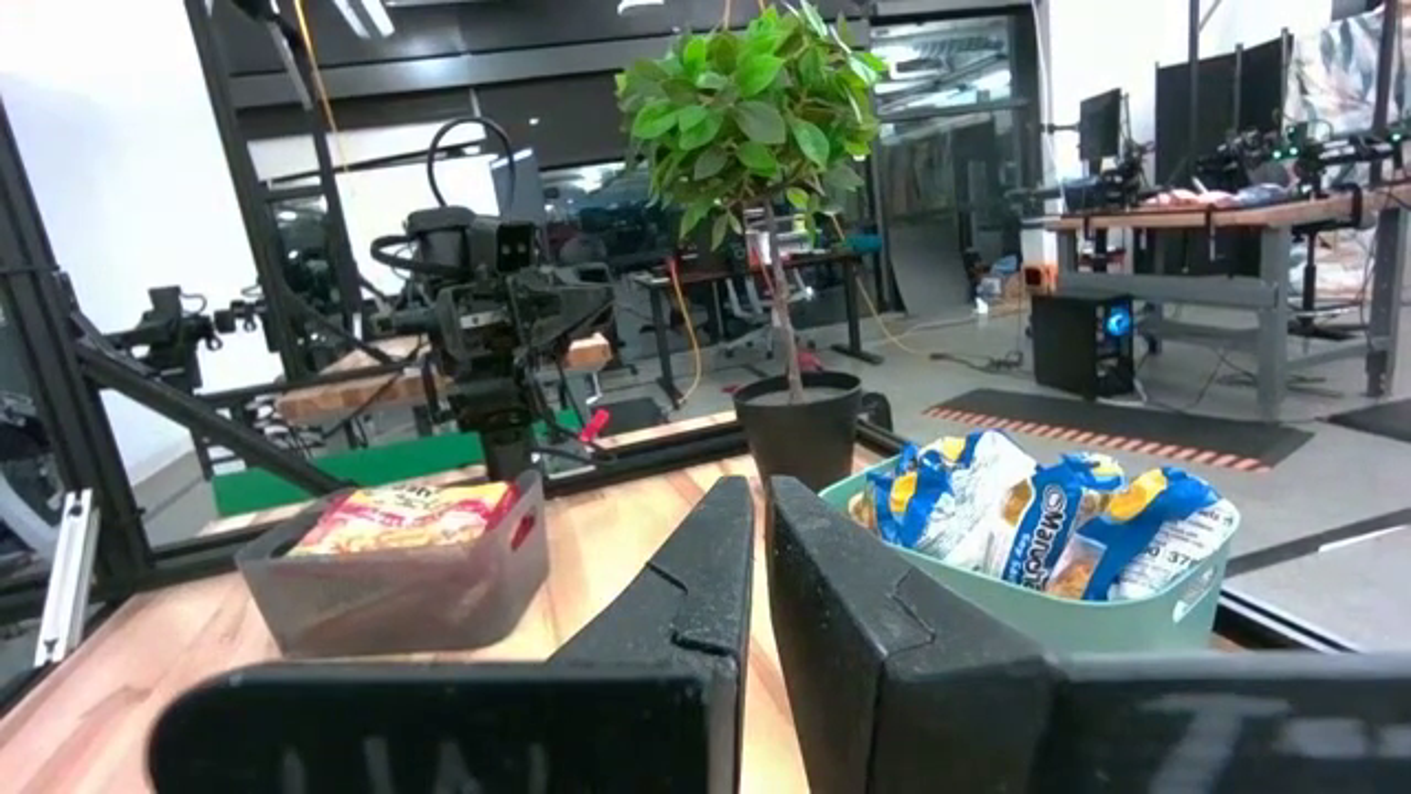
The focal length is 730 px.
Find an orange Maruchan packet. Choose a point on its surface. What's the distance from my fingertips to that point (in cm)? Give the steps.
Where the fingertips would meet: pixel (773, 519), depth ≈ 10.9 cm
Orange Maruchan packet: pixel (400, 517), depth ≈ 50.8 cm
Ahead = object depth - fingertip depth = 50.8 - 10.9 = 39.9 cm
Right of the fingertips ≈ -22.3 cm
Down from the fingertips ≈ 6.7 cm
Distance = √(ahead² + right² + down²) = √(39.9² + (-22.3)² + 6.7²) = 46.2 cm
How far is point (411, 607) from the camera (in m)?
0.478
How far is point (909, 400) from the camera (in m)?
3.462
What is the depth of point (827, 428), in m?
0.605
